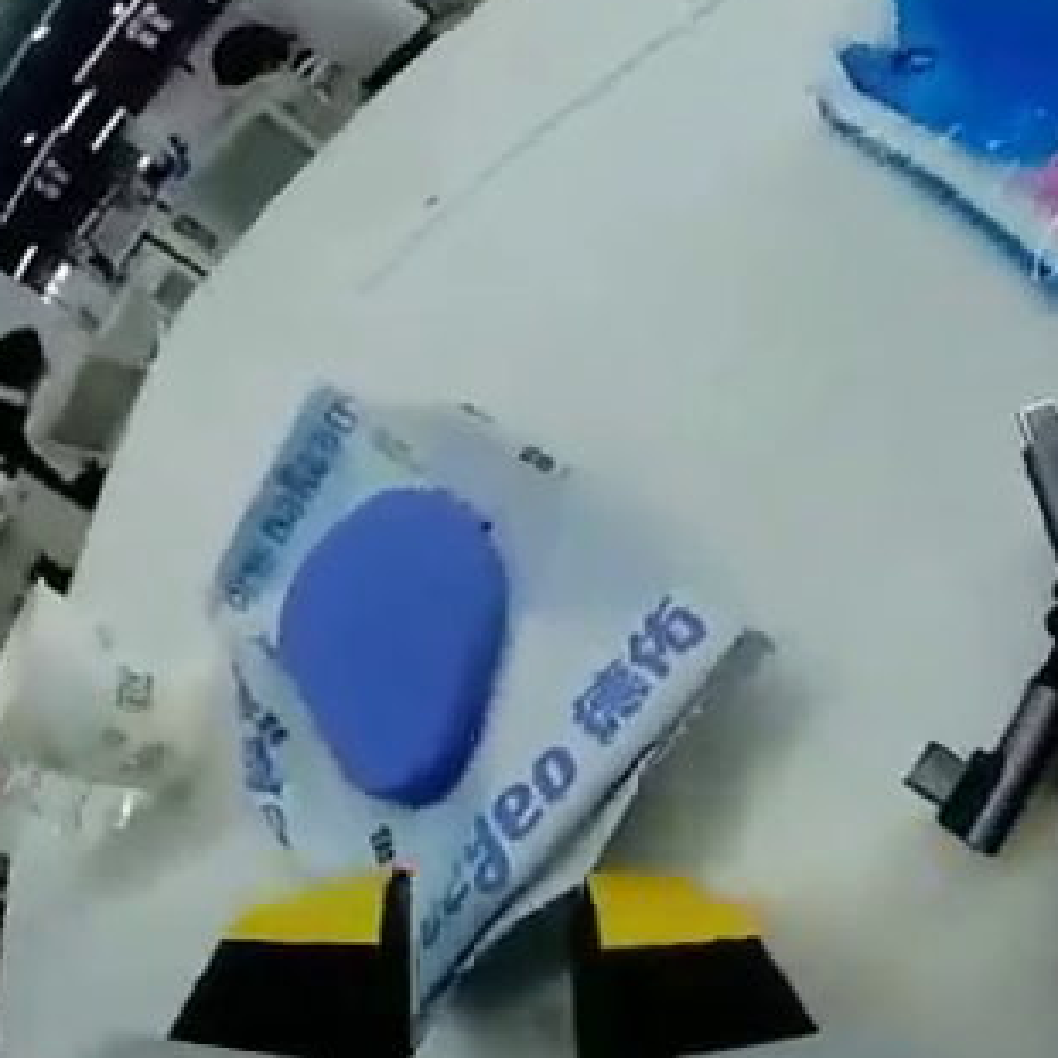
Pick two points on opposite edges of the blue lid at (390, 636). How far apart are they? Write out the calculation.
Physical span ~ 8.4 cm
Endpoints: (354, 782), (427, 490)
Span in pixels = sqrt((427 - 354)**2 + (782 - 490)**2) = 301 px
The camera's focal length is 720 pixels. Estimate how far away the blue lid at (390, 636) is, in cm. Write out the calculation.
Distance from the camera = focal length * physical span / span in pixels = 720 * 8.4 / 301 = 20.1 cm
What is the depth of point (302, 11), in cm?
187.1
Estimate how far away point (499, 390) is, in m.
0.231
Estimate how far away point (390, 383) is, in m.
0.295
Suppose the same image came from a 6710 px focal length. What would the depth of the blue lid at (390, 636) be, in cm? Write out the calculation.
Distance from the camera = focal length * physical span / span in pixels = 6710 * 8.4 / 301 = 187.3 cm
